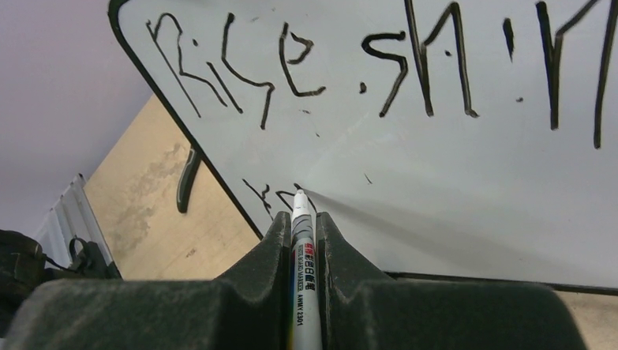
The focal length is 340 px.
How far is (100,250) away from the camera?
46.8cm

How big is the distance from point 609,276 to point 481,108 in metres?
0.110

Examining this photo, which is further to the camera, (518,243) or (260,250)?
(518,243)

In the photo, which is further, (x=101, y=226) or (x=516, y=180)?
(x=101, y=226)

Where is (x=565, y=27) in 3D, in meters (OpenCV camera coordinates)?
(0.079, -0.046, 0.106)

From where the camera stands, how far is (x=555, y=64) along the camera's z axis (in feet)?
0.372

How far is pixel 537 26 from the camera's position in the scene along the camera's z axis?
109 millimetres

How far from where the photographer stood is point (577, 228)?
150mm

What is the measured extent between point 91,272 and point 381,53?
1.543ft

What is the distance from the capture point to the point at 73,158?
1.975 ft

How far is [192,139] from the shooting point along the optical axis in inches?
8.28

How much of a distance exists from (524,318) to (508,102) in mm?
117

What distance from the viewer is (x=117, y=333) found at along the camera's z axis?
3.1 cm

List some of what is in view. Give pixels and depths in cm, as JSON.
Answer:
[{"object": "white marker", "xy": [302, 250], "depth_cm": 11.7}]

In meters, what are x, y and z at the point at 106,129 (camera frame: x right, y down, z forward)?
(-0.364, -0.082, 0.614)

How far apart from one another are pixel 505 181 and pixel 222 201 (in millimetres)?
296

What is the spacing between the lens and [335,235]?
12.6 centimetres

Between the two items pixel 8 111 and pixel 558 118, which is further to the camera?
pixel 8 111
